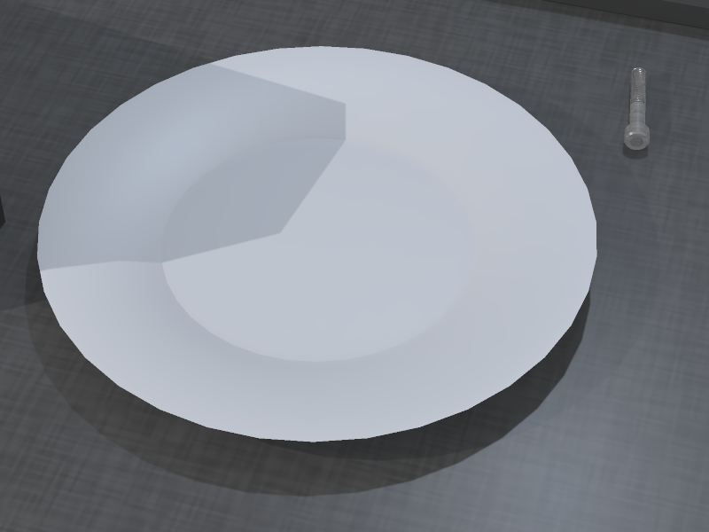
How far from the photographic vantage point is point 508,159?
0.638m

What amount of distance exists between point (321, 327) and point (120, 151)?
0.109 meters

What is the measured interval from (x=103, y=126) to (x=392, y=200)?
11.1 cm

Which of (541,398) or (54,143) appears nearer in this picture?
(541,398)

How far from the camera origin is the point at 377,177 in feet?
2.106

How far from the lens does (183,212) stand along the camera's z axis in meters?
0.629

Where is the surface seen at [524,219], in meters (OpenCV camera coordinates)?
(0.060, -0.016, 0.617)

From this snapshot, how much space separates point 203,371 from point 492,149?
0.478ft

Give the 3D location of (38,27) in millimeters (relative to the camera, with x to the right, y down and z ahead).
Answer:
(-128, -97, 710)

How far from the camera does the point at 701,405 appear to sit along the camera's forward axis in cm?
57.2

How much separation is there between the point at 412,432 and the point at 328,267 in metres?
0.075

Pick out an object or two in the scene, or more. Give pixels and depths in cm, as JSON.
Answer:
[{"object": "plate", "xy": [316, 244], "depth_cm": 61.8}]

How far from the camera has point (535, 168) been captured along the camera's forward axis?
2.077 feet

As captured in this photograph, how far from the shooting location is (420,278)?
1.990 ft

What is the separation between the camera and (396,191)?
0.637 m

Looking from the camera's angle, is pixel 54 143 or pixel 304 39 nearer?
pixel 54 143

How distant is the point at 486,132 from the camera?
648 mm

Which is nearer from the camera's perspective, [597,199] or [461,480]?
[461,480]
